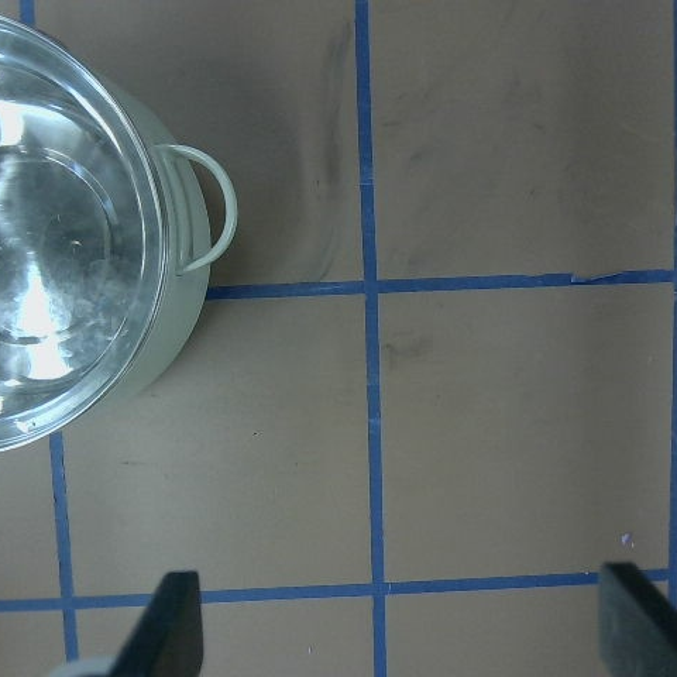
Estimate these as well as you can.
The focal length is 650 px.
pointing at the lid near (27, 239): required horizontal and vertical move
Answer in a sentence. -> Adjust 196 mm left and 95 mm up.
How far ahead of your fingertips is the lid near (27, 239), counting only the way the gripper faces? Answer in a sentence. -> It's 225 mm.
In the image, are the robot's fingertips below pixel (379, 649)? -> No.
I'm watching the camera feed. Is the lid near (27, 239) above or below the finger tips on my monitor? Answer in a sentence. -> In the image, the lid near (27, 239) is above the finger tips.
